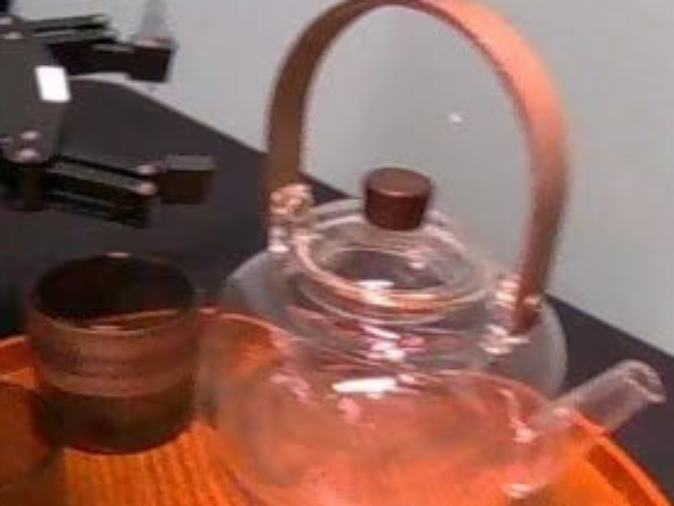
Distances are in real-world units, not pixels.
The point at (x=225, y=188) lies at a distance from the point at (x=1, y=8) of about 51.2cm.
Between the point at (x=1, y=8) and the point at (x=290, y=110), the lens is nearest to the point at (x=290, y=110).
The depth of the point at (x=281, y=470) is 34.5cm.
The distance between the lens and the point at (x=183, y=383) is 38.9cm.
